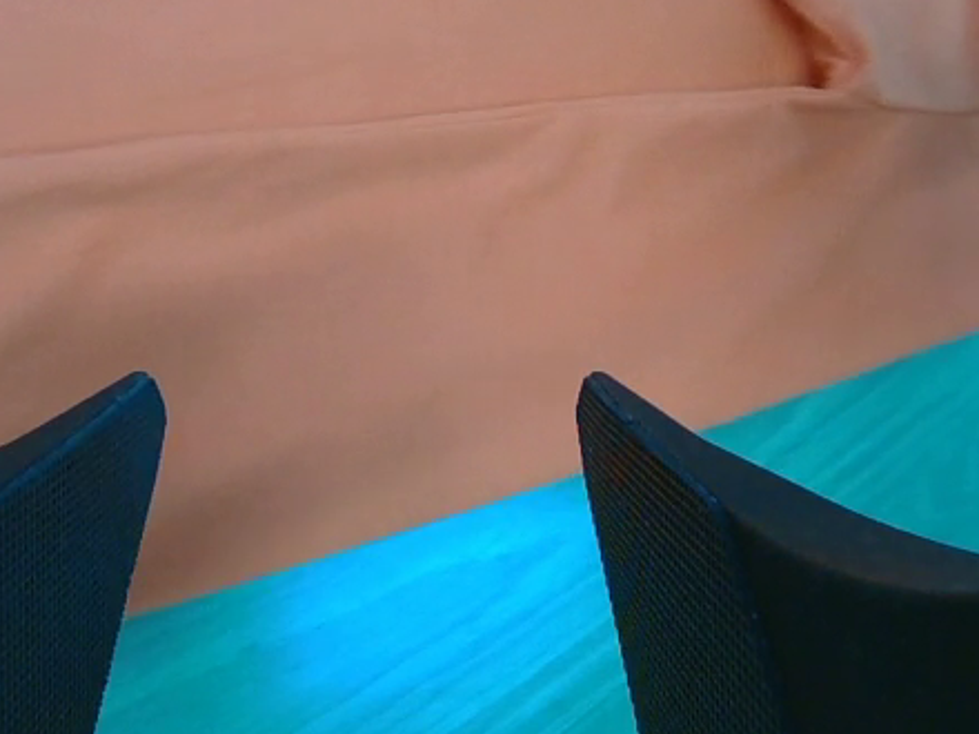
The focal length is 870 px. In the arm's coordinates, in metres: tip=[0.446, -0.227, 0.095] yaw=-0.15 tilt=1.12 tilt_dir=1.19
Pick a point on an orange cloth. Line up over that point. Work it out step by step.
Orange cloth: at (368, 90)
Spot straight below the gripper: (245, 413)
Gap right in the picture ≈ 0.032 m
Gap up in the picture ≈ 0.090 m
Picture right, in the arm's axes = (cos(yaw), sin(yaw)) = (cos(-0.15), sin(-0.15)) = (0.989, -0.149)
Picture up, in the arm's axes = (-sin(yaw), cos(yaw)) = (0.149, 0.989)
Move = gap right × picture right + gap up × picture up = 0.032 × (0.989, -0.149) + 0.090 × (0.149, 0.989) = (0.045, 0.084) m
Goal = tip + move = (0.446, -0.227) + (0.045, 0.084) = (0.491, -0.143) m
Distance to move = √(0.045² + 0.084²) = 0.095 m
Already lined up (within 0.02 m)? 0.095 ≥ 0.02, so no
